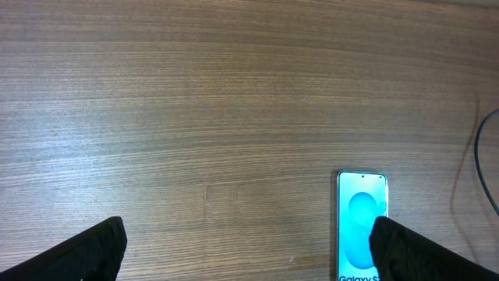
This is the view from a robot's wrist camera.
For the fingertips to be even with the phone, the arm must advance 20.2 cm.
For alignment with the phone, the direction of travel is right.
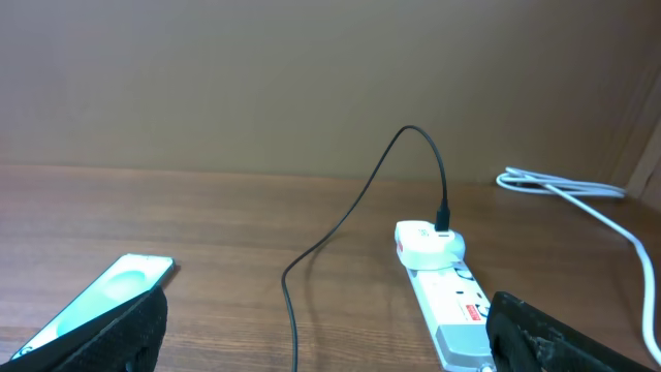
For the fingertips to be even with the phone, the arm must advance 22.3 cm.
For alignment with the phone, the direction of travel is left.
